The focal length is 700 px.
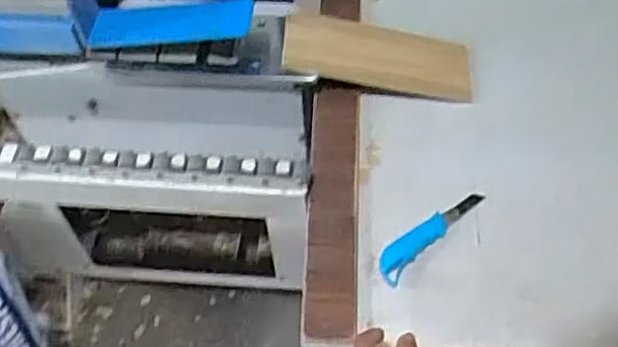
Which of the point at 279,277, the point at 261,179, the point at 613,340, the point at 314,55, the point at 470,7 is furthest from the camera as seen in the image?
the point at 279,277

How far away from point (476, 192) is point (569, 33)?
0.376 m

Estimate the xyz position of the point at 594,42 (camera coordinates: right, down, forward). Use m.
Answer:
(0.489, -0.223, 1.207)

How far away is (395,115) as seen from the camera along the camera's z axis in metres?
1.114

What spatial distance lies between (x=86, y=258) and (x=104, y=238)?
0.191 metres

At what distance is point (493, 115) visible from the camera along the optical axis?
3.726ft

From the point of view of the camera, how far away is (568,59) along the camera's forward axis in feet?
3.918

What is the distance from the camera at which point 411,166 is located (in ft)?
3.524

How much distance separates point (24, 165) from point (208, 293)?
36.90 inches

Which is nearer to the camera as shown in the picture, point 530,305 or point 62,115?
point 530,305

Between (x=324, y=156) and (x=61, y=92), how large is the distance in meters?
0.489

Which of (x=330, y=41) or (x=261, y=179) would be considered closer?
(x=261, y=179)

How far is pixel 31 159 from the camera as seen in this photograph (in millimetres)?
1032

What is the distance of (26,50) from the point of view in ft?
3.690

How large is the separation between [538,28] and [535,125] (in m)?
0.191

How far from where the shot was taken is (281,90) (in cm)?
113.0

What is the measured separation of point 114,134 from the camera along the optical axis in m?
1.271

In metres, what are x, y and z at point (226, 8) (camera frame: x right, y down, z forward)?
(-0.126, -0.253, 1.075)

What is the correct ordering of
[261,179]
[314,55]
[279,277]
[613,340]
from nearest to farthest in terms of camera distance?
[613,340]
[261,179]
[314,55]
[279,277]

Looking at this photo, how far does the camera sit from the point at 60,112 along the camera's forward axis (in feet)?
4.083

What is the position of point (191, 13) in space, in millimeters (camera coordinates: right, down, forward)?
(-187, -254, 1115)

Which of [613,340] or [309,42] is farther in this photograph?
[309,42]

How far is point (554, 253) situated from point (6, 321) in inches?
42.90
